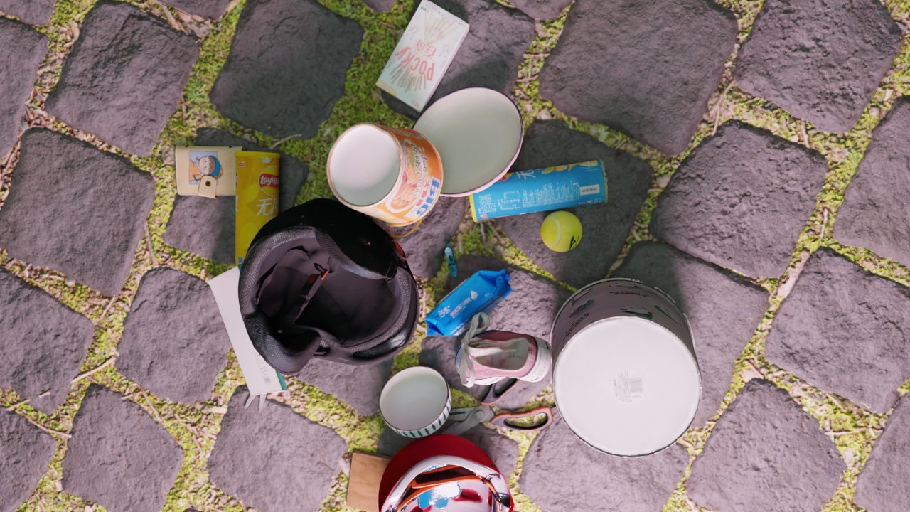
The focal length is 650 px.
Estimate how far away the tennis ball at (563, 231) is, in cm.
102.7
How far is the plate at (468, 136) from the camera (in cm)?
100.7
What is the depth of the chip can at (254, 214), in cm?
106.2
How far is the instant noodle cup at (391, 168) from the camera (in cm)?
94.0
